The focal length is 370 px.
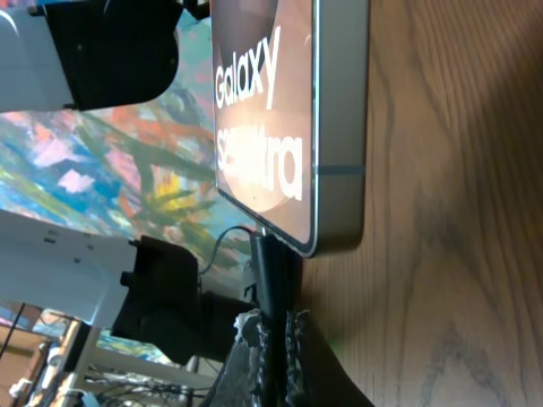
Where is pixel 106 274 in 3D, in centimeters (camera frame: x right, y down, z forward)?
(-13.0, 5.6, 28.7)

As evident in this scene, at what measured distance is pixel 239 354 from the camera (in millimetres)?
72

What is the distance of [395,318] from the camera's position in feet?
0.908

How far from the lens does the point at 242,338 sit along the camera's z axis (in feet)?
0.256

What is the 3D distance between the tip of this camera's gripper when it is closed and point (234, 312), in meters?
0.271

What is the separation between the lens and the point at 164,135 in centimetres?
98.9

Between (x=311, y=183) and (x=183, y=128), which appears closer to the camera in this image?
(x=311, y=183)

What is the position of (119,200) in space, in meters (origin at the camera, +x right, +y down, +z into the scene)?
(-0.529, -0.010, 1.268)

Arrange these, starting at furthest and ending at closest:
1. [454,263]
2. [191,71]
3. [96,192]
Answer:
[96,192], [191,71], [454,263]

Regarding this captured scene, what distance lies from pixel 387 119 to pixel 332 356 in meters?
0.357

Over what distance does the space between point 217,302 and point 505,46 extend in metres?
0.331

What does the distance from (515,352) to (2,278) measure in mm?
327

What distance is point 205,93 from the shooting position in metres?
0.860

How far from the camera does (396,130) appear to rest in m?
0.369

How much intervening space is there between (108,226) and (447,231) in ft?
4.525

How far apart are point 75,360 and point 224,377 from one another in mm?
1432

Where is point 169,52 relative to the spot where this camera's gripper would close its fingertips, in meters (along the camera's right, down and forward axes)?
(-0.056, -0.119, 0.108)

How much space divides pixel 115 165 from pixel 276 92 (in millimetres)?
1157

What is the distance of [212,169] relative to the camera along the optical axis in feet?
3.540

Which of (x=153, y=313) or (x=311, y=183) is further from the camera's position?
(x=153, y=313)

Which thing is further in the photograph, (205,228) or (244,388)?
(205,228)

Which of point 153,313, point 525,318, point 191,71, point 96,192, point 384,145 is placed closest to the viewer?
point 525,318

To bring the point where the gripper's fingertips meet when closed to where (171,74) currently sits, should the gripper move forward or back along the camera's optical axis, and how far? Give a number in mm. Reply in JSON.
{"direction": "forward", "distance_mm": 115}

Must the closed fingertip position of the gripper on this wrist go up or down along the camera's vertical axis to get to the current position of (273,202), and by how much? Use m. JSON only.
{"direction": "up", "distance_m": 0.034}

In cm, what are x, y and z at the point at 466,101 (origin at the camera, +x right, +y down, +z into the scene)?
(16.2, -8.5, 30.5)

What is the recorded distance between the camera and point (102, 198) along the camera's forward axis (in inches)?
49.84

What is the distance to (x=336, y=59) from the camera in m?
0.053
